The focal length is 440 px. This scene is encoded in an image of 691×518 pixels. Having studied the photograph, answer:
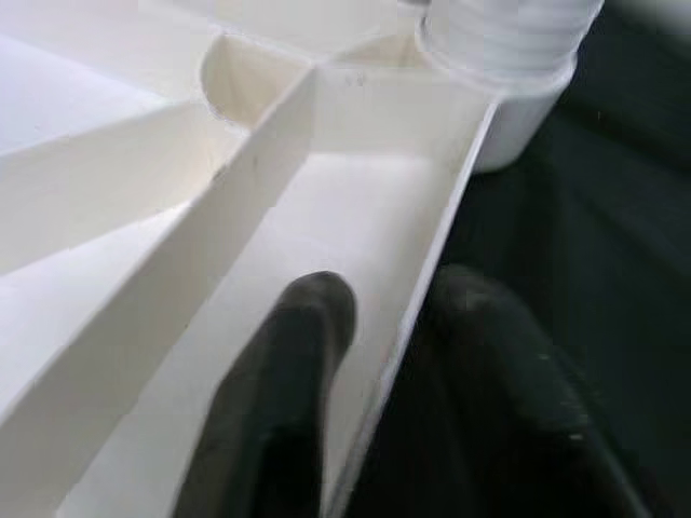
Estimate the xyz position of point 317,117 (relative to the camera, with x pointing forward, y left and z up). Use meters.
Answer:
(0.177, 0.013, 0.057)

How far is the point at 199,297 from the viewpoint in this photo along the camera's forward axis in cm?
13.6

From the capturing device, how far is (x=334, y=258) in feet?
0.503

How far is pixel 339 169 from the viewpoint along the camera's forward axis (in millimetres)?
191

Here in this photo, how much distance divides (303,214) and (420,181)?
2.19 inches

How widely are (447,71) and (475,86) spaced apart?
12 mm

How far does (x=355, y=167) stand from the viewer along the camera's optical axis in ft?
0.632

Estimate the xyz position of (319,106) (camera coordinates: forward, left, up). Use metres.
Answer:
(0.175, 0.013, 0.060)

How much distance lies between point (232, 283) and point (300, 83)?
0.080 m

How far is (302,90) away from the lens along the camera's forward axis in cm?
16.6

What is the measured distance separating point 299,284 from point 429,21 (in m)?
0.127

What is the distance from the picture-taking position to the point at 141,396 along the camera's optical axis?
0.124 meters

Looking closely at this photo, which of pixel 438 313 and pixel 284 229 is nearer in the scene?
pixel 438 313

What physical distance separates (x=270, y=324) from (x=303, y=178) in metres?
0.121

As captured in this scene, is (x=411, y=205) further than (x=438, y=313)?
Yes

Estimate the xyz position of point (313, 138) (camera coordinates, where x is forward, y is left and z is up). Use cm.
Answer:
(18.6, 1.6, 5.0)

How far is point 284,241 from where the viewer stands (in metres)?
0.164

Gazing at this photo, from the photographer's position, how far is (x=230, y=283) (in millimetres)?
150

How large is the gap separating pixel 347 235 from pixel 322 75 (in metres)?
0.064

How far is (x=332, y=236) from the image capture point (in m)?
0.164
